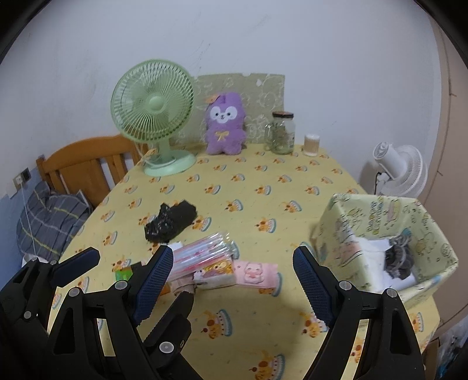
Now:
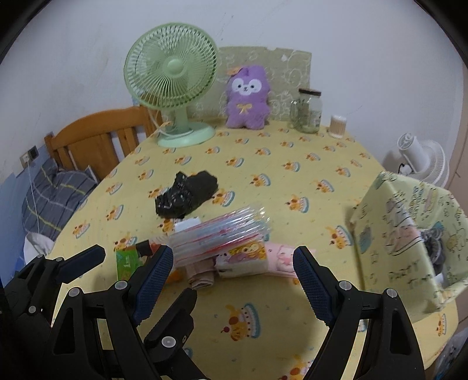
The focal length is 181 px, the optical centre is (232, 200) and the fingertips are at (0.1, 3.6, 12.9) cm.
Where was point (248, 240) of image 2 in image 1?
[218, 258]
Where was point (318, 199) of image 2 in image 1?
[285, 219]
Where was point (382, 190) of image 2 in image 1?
[333, 211]
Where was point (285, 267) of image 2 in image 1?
[251, 279]
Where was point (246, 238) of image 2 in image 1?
[217, 257]
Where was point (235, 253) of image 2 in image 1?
[208, 270]
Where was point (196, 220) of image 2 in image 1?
[178, 244]
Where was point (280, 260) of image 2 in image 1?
[247, 274]
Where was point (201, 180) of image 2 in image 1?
[182, 210]
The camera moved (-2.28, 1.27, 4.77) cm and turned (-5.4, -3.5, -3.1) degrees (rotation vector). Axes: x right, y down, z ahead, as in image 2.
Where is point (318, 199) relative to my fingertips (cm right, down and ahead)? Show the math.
In image 1: (285, 219)
Lens distortion: too large to triangulate
Depth by eye ≈ 26.7 cm
Right of the camera ≈ 13.7 cm
Down from the camera ≈ -0.1 cm
From the fingertips = (right, down, depth) - fingertips = (13.7, -0.1, 26.7) - (0.1, 3.6, 12.9) = (13.6, -3.7, 13.8) cm
Would the fingertips close on that exact spot? no
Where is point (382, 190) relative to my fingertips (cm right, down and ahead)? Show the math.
In image 1: (333, 211)
Lens distortion: too large to triangulate
Depth by eye ≈ 14.0 cm
Right of the camera ≈ 15.7 cm
Down from the camera ≈ -1.1 cm
From the fingertips = (right, down, depth) - fingertips = (15.7, -1.1, 14.0) - (0.1, 3.6, 12.9) = (15.6, -4.7, 1.1) cm
Would the fingertips close on that exact spot? no
